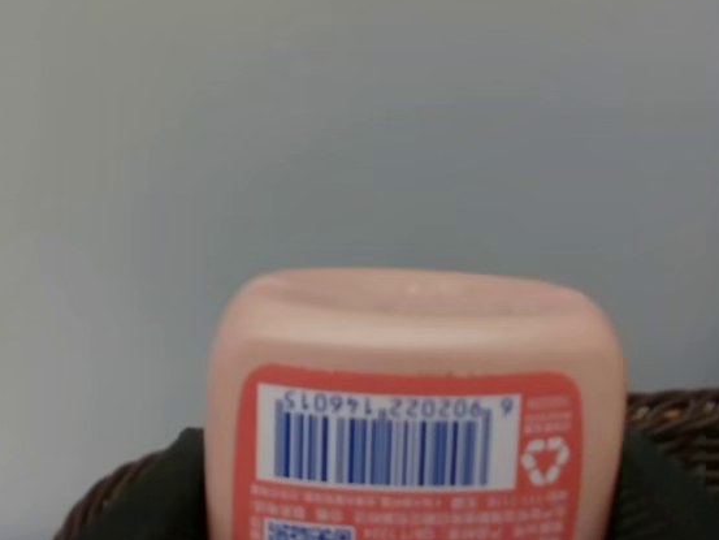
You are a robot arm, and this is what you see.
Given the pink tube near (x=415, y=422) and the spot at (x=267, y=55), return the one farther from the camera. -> the spot at (x=267, y=55)
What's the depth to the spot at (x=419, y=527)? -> about 8.9 centimetres
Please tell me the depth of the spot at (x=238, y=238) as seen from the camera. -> about 37.1 centimetres
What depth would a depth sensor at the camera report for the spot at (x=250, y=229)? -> about 37.0 centimetres
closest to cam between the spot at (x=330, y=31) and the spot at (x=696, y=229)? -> the spot at (x=330, y=31)
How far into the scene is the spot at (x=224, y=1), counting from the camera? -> about 32.4 centimetres
